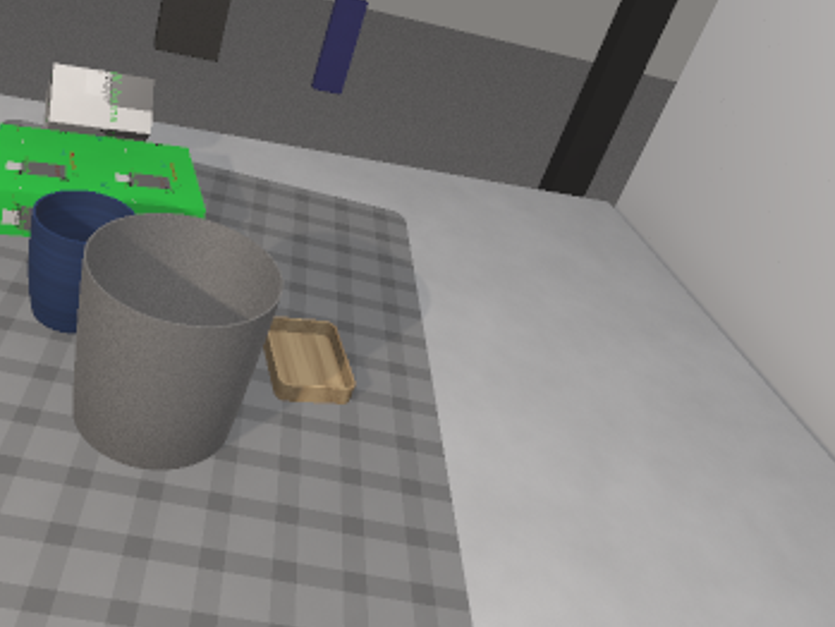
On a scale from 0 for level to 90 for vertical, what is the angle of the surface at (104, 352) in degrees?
87
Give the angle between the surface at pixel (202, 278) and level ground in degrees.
87
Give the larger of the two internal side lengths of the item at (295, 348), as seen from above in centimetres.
6.3
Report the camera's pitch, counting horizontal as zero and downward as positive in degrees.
32
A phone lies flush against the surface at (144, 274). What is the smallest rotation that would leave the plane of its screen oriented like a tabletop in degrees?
87
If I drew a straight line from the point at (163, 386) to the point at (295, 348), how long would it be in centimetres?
15.9
